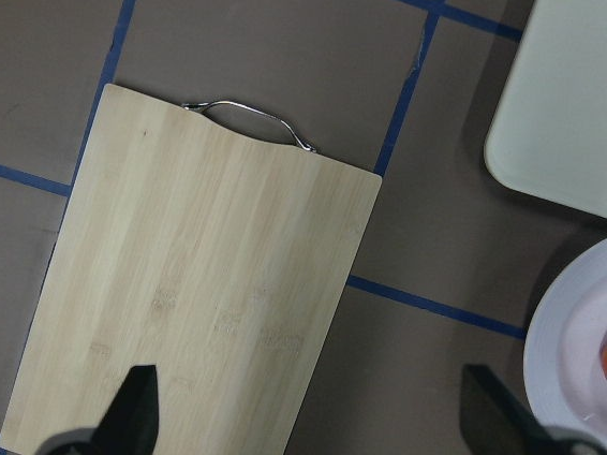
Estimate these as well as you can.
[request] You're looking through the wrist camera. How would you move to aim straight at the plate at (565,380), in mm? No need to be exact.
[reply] 239 millimeters right and 124 millimeters down.
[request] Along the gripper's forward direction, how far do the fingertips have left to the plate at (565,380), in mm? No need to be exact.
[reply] Around 249 millimeters to go.
